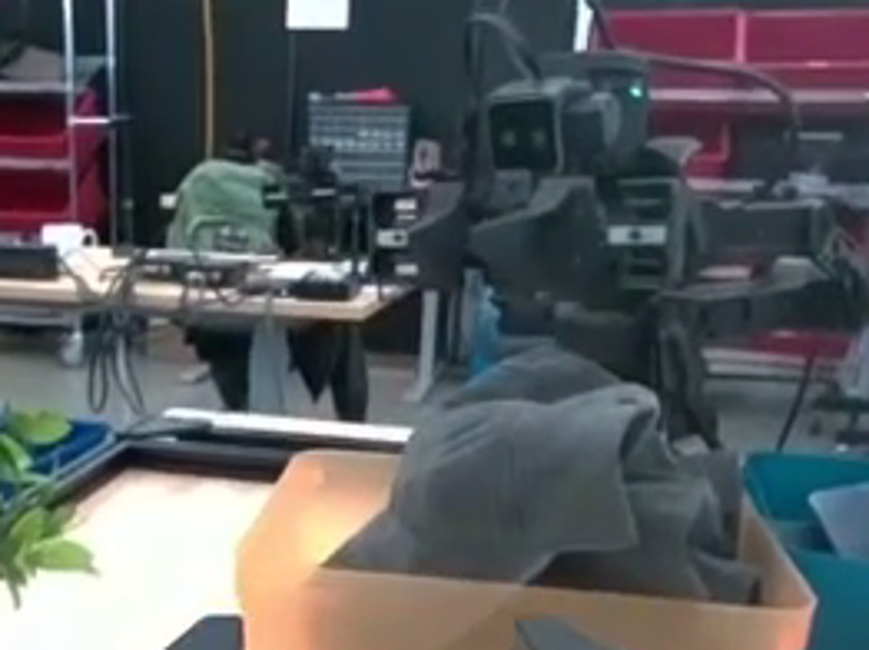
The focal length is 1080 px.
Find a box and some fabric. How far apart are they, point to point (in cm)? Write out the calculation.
Box: at (366, 638), depth ≈ 48.6 cm
Fabric: at (552, 495), depth ≈ 45.8 cm
Gap in the image plane ≈ 10.1 cm
Depth gap = 48.6 − 45.8 = 2.8 cm
Distance = √(gap in the image plane² + depth gap²) = √(10.1² + 2.8²) = 10.5 cm
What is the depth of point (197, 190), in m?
3.06
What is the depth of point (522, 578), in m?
0.47
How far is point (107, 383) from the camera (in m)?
3.16
